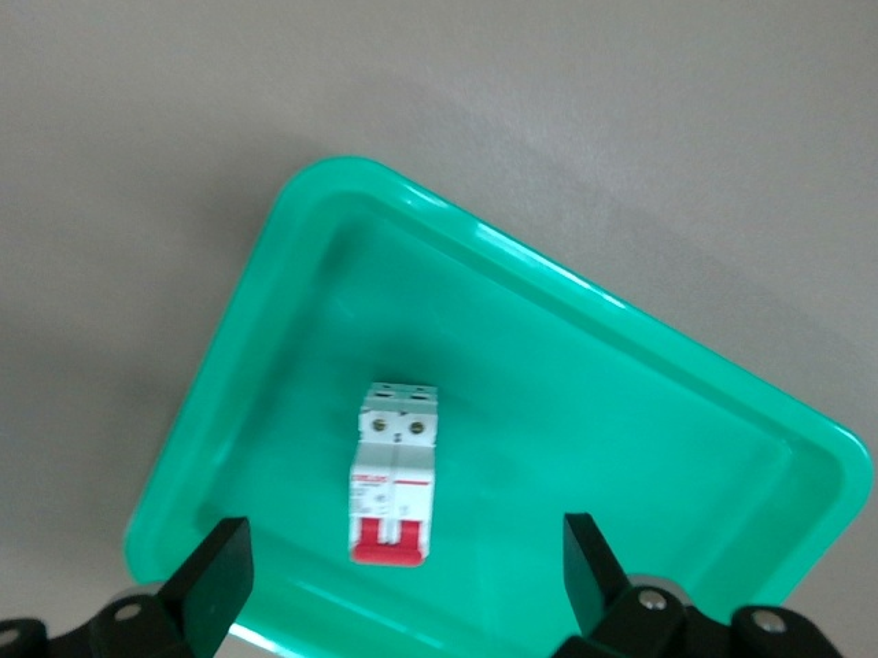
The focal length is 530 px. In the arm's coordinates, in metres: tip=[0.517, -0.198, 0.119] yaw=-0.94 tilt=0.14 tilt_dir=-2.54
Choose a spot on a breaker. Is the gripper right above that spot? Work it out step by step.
Breaker: pixel (394, 473)
Spot straight below the gripper: (418, 408)
Error right in the image ≈ -0.009 m
Error up in the image ≈ -0.019 m
Image right, in the arm's axes = (cos(yaw), sin(yaw)) = (cos(-0.94), sin(-0.94)) = (0.590, -0.808)
Image up, in the arm's axes = (-sin(yaw), cos(yaw)) = (0.808, 0.590)
Move = error right × image right + error up × image up = -0.009 × (0.590, -0.808) + (-0.019) × (0.808, 0.590) = (-0.021, -0.004) m
New position = tip + move = (0.517, -0.198) + (-0.021, -0.004) = (0.496, -0.202) m
Distance to move = √((-0.021)² + (-0.004)²) = 0.021 m
Lined up (within 0.02 m)? 0.021 ≥ 0.02, so no
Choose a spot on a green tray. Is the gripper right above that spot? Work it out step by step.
Green tray: pixel (618, 413)
Spot straight below the gripper: (418, 408)
Error right in the image ≈ 0.108 m
Error up in the image ≈ -0.018 m
Image right, in the arm's axes = (cos(yaw), sin(yaw)) = (cos(-0.94), sin(-0.94)) = (0.590, -0.808)
Image up, in the arm's axes = (-sin(yaw), cos(yaw)) = (0.808, 0.590)
Move = error right × image right + error up × image up = 0.108 × (0.590, -0.808) + (-0.018) × (0.808, 0.590) = (0.049, -0.098) m
New position = tip + move = (0.517, -0.198) + (0.049, -0.098) = (0.566, -0.296) m
Distance to move = √(0.049² + (-0.098)²) = 0.110 m
Lined up (within 0.02 m)? 0.110 ≥ 0.02, so no
